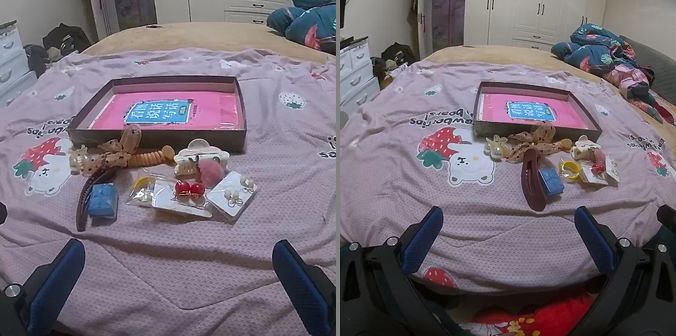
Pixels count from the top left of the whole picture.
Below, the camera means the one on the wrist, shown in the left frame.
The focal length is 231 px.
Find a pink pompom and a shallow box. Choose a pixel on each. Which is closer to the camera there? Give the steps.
Pink pompom: pixel (211, 171), depth ≈ 28.1 cm
Shallow box: pixel (158, 138), depth ≈ 35.0 cm
Compare the depths: 28.1 < 35.0
Closer: pink pompom
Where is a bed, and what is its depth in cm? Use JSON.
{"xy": [256, 250], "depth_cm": 22.1}
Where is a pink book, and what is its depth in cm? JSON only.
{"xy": [158, 111], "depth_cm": 44.4}
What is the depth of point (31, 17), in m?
1.462
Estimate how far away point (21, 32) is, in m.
1.416
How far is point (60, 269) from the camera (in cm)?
8.4
